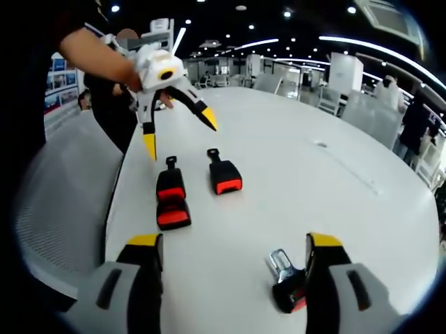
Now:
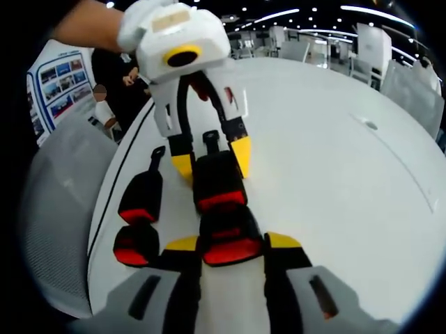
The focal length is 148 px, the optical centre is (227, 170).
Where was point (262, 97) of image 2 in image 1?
[240, 126]
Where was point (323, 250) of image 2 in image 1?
[286, 206]
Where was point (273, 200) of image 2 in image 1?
[253, 183]
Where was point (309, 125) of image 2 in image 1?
[272, 145]
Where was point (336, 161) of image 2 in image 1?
[290, 165]
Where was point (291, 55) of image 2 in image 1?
[264, 86]
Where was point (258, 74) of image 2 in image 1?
[235, 105]
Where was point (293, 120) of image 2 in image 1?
[262, 142]
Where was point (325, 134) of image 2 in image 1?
[283, 150]
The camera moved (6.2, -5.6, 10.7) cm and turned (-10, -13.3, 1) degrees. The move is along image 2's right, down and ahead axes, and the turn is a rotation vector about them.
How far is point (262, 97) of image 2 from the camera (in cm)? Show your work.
Match in image 1: (240, 126)
Lens distortion: too large to triangulate
Estimated depth ≈ 33.8 cm
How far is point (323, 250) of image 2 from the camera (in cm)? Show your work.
Match in image 1: (286, 206)
Lens distortion: too large to triangulate
Estimated depth ≈ 10.1 cm
